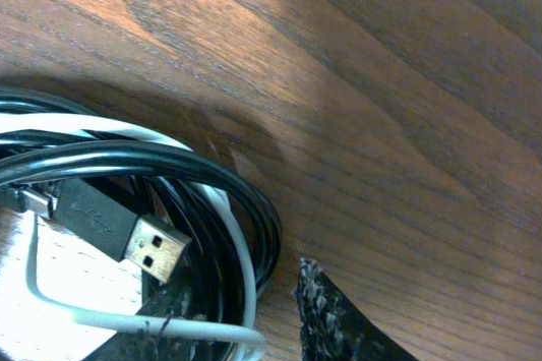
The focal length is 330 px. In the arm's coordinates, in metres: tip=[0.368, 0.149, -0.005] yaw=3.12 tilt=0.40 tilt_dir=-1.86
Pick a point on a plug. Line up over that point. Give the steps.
Plug: at (143, 244)
Spot straight below the gripper: (236, 302)
Error right in the picture: about -0.025 m
Error up in the picture: about 0.018 m
Picture right, in the arm's axes = (cos(yaw), sin(yaw)) = (cos(3.12), sin(3.12)) = (-1.000, 0.022)
Picture up, in the arm's axes = (-sin(yaw), cos(yaw)) = (-0.022, -1.000)
Move = error right * picture right + error up * picture up = -0.025 * (-1.000, 0.022) + 0.018 * (-0.022, -1.000) = (0.025, -0.019) m
Target = tip + move = (0.368, 0.149) + (0.025, -0.019) = (0.393, 0.130) m
Distance to move = sqrt(0.025^2 + (-0.019)^2) = 0.031 m
Lined up to begin with (within 0.02 m)? 0.031 >= 0.02, so no
